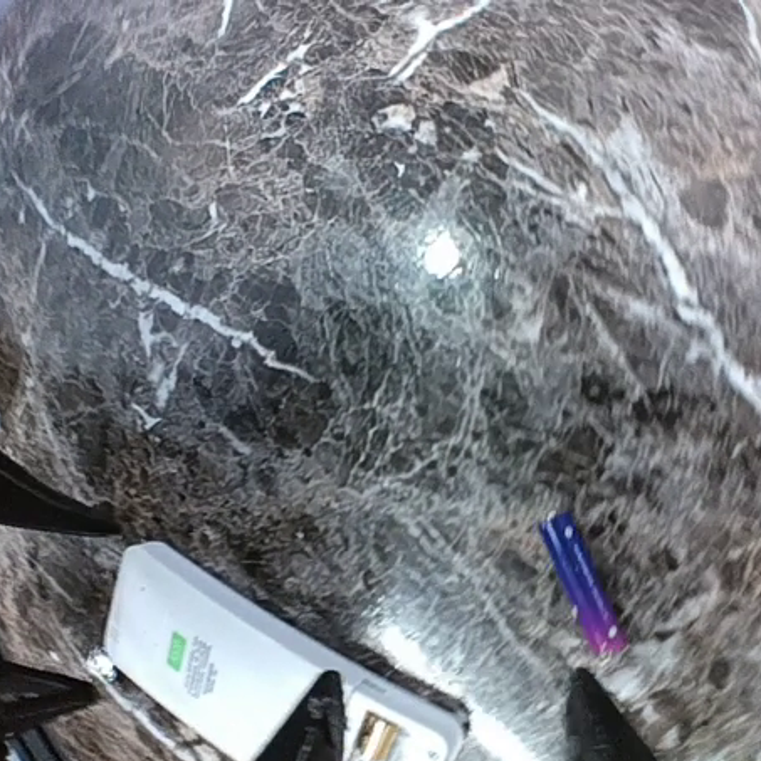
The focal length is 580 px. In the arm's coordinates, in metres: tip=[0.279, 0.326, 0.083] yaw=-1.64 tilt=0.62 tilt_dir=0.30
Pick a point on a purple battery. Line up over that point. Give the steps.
Purple battery: at (560, 533)
Spot straight below the gripper: (517, 609)
Offset right in the picture ~ 0.012 m
Offset up in the picture ~ 0.023 m
Picture right, in the arm's axes = (cos(yaw), sin(yaw)) = (cos(-1.64), sin(-1.64)) = (-0.069, -0.998)
Picture up, in the arm's axes = (-sin(yaw), cos(yaw)) = (0.998, -0.069)
Move = offset right * picture right + offset up * picture up = 0.012 * (-0.069, -0.998) + 0.023 * (0.998, -0.069) = (0.022, -0.014) m
New position = tip + move = (0.279, 0.326) + (0.022, -0.014) = (0.301, 0.312) m
Distance to move = sqrt(0.022**2 + (-0.014)**2) = 0.026 m
Lined up already (within 0.02 m)? 0.026 >= 0.02, so no
